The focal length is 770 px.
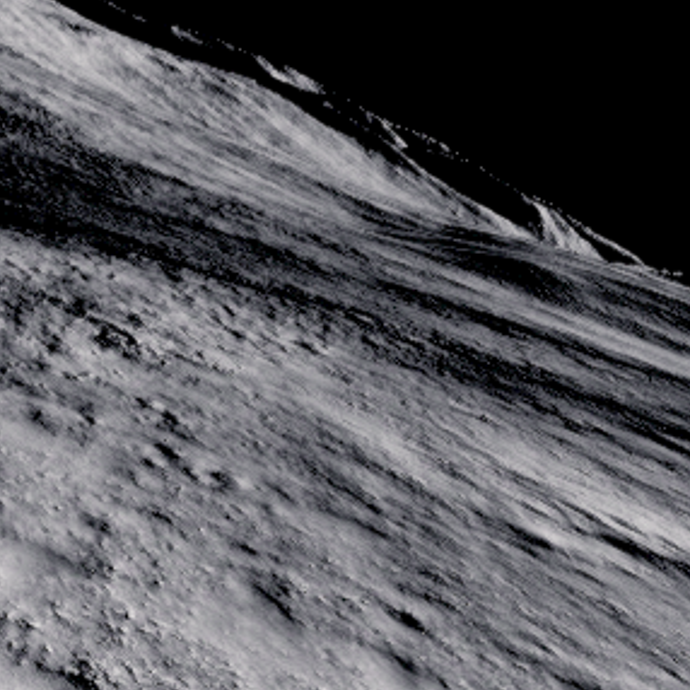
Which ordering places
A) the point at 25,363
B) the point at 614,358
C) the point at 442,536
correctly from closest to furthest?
the point at 442,536
the point at 25,363
the point at 614,358

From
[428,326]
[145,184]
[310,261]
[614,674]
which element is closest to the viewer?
[614,674]

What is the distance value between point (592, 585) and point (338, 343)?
20.3 m

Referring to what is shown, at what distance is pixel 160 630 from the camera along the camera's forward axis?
24.0ft

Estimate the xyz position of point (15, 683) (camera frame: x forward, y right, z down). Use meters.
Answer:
(5.74, -2.70, 2.78)

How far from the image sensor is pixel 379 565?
11.1 metres

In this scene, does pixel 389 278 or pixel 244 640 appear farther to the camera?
pixel 389 278

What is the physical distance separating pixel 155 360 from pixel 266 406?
3.47m

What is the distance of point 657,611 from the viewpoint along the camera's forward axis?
13.6 metres

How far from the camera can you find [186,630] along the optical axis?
7500mm

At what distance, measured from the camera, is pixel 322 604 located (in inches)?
363

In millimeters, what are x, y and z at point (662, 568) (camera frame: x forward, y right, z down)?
(16613, 6581, 4781)

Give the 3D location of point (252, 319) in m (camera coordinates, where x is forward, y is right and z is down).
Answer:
(32.62, -4.01, -0.91)

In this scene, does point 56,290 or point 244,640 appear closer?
point 244,640

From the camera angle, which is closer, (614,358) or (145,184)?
(614,358)

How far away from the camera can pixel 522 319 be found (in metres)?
58.9

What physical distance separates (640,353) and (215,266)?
107 ft

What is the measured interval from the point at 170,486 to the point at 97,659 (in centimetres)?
502

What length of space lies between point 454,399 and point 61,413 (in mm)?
17960

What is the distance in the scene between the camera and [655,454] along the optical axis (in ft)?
95.1

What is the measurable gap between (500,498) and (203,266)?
3095cm

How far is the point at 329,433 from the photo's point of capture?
59.9 feet

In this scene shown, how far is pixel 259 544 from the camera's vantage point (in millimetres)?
10386
